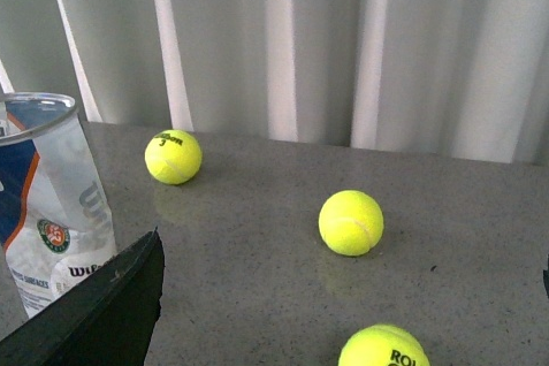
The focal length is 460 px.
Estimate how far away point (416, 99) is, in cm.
64.2
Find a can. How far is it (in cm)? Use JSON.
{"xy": [22, 142], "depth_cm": 24.5}
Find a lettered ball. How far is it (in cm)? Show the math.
Location: (173, 157)
Edge pixels: (145, 157), (201, 157)
Apparent size = 201 − 145 = 56 px
Real size ≈ 6.8 cm
Distance = focal length × real size / apparent size = 460 × 6.8 / 56 = 55.9 cm
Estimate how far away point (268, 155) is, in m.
0.657
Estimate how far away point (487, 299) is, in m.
0.437
